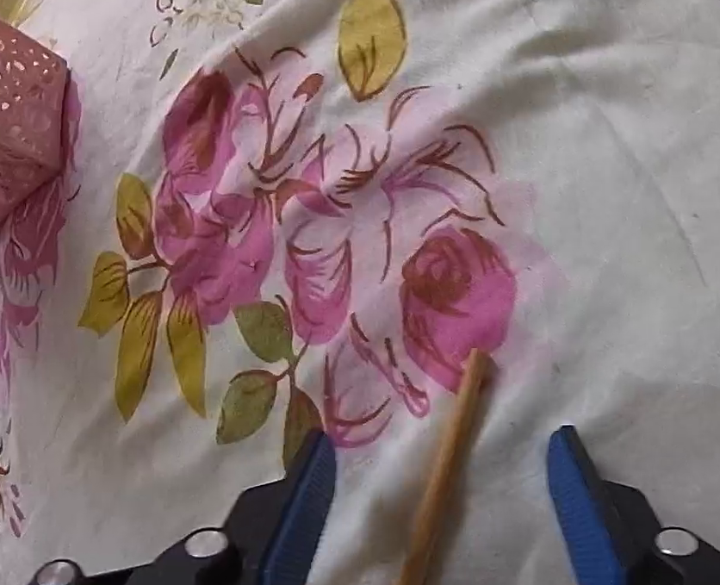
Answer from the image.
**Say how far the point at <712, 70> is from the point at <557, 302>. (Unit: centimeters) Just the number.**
8.1

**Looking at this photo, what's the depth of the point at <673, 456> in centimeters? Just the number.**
10.5

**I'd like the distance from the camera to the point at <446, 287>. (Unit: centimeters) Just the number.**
13.3

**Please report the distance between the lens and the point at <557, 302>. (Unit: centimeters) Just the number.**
12.2

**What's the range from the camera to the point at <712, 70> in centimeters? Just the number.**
11.3

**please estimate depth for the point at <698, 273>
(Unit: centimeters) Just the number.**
10.9

